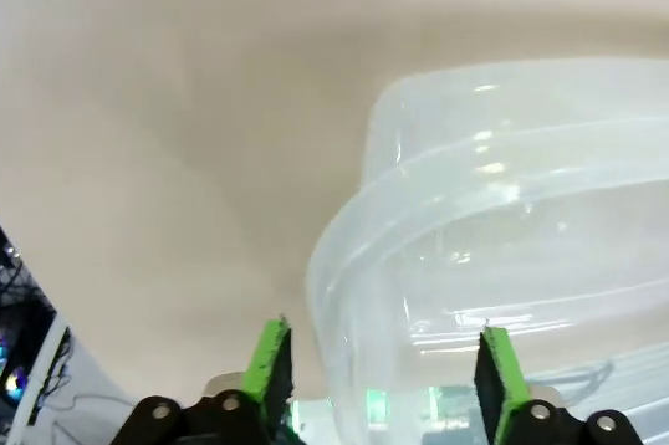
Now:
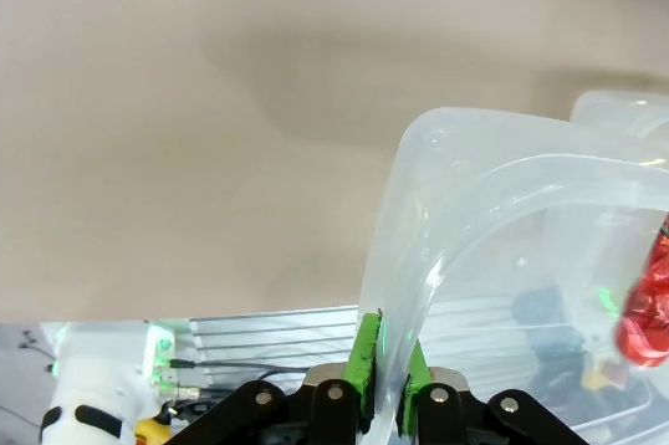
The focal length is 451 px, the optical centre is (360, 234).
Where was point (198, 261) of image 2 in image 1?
[622, 302]
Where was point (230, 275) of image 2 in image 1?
[644, 313]
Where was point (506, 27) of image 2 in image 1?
out of view
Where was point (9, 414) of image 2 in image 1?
[123, 404]
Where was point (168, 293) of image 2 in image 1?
[563, 343]
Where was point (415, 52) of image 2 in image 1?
out of view
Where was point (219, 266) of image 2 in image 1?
[640, 305]
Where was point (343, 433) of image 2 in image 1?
on the gripper
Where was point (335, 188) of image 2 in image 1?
out of view
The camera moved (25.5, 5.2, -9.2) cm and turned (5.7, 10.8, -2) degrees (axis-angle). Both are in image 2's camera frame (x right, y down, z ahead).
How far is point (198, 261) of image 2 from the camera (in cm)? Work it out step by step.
Same point in image 1: (622, 302)
Lens distortion: too large to triangulate
Depth: about 36.7 cm
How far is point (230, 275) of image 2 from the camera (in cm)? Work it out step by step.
Same point in image 1: (644, 313)
Lens distortion: too large to triangulate
Depth: about 38.2 cm
